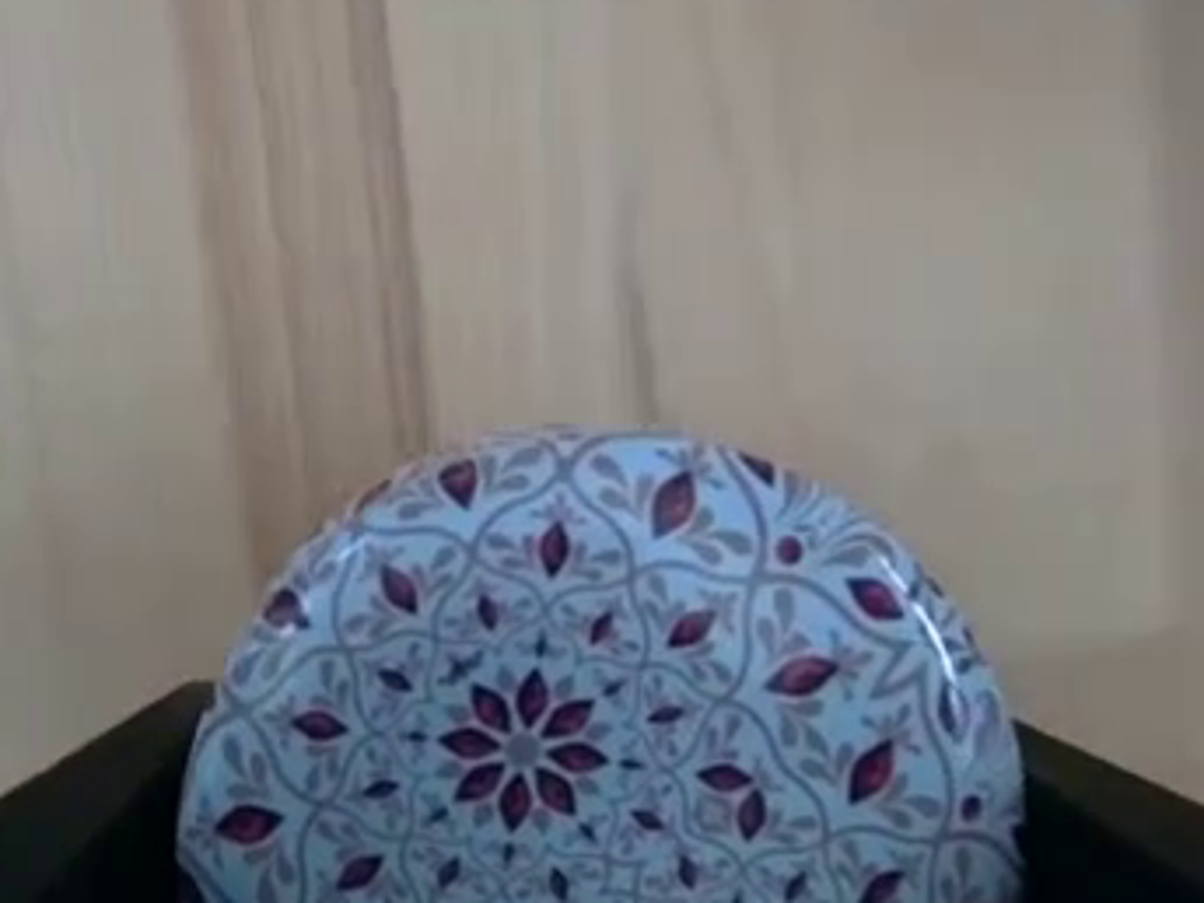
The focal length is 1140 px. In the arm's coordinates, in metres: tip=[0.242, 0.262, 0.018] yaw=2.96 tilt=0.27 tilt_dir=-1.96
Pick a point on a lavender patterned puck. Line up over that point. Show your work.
Lavender patterned puck: pixel (603, 792)
Spot straight below the gripper: (582, 736)
Gap right in the picture ≈ -0.003 m
Gap up in the picture ≈ 0.003 m
Picture right, in the arm's axes = (cos(yaw), sin(yaw)) = (cos(2.96), sin(2.96)) = (-0.984, 0.181)
Picture up, in the arm's axes = (-sin(yaw), cos(yaw)) = (-0.181, -0.984)
Move = gap right · picture right + gap up · picture up = -0.003 · (-0.984, 0.181) + 0.003 · (-0.181, -0.984) = (0.002, -0.003) m
Goal = tip + move = (0.242, 0.262) + (0.002, -0.003) = (0.244, 0.259) m
Length of the move = √(0.002² + (-0.003)²) = 0.004 m
Lined up to begin with (within 0.02 m)? 0.004 < 0.02, so yes
